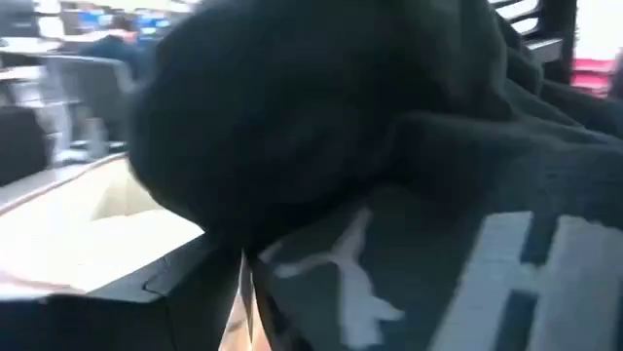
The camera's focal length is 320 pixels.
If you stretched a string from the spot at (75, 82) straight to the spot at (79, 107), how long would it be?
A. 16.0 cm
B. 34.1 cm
A.
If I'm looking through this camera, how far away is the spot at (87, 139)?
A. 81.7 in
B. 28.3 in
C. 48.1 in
A.
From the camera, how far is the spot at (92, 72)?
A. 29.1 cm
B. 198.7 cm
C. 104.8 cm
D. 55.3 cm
B.
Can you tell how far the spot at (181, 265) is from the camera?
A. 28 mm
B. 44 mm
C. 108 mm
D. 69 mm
D.
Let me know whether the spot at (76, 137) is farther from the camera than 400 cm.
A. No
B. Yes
A.
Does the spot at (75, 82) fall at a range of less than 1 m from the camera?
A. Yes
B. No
B.
